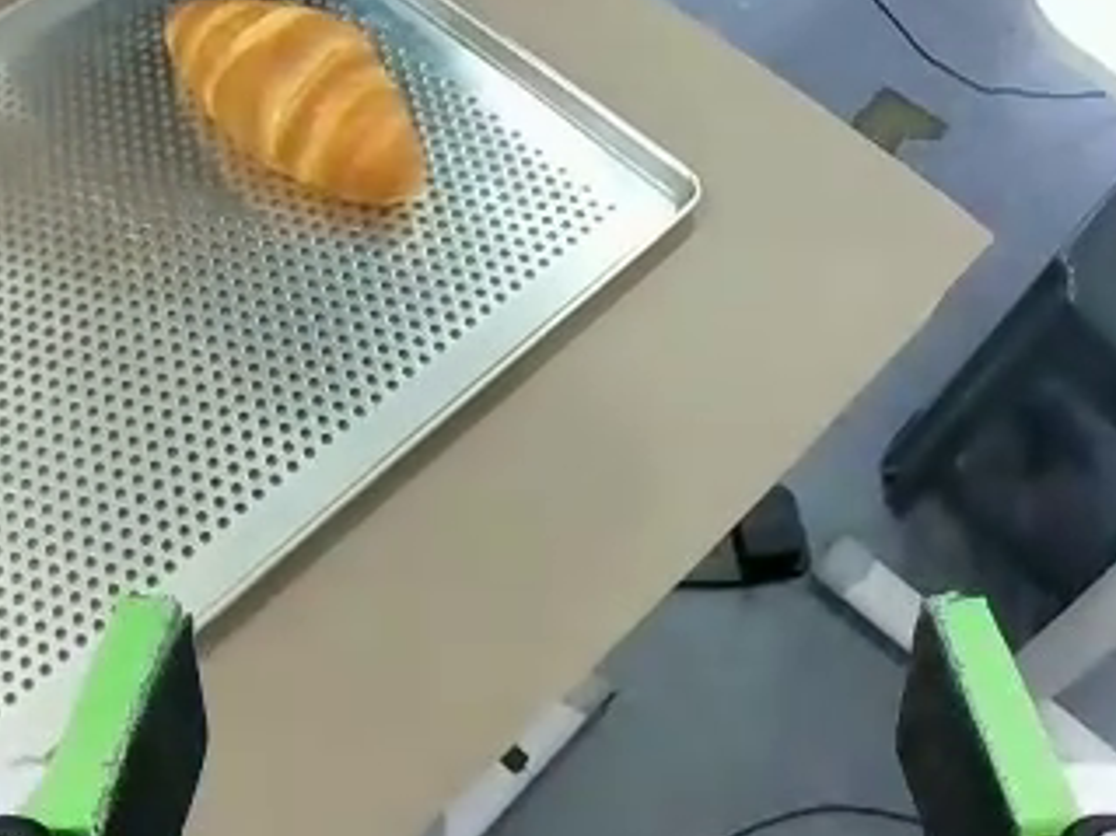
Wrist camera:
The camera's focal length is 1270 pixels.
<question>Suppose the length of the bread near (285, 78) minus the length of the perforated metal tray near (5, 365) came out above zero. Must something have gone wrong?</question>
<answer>Yes.</answer>
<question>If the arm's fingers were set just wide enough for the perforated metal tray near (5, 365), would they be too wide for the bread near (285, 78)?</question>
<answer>Yes.</answer>
